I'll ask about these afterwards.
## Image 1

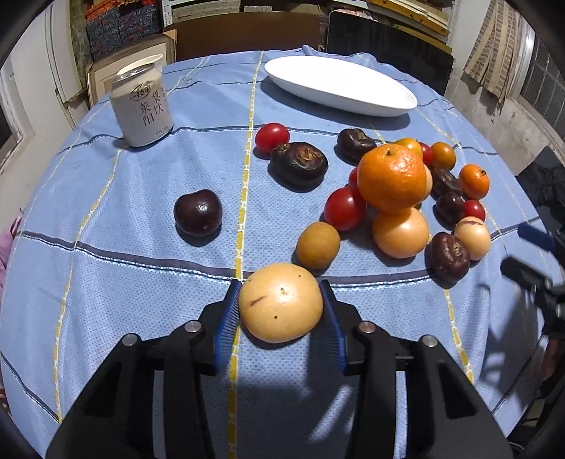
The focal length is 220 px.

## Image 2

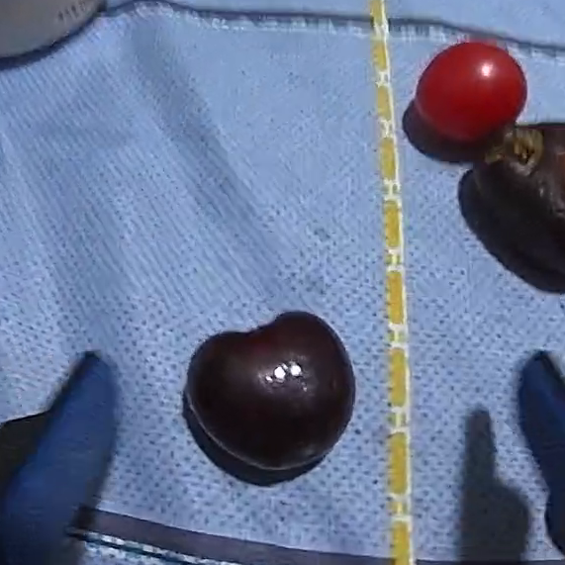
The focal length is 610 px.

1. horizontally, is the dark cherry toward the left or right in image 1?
Left.
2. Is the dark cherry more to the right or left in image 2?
Right.
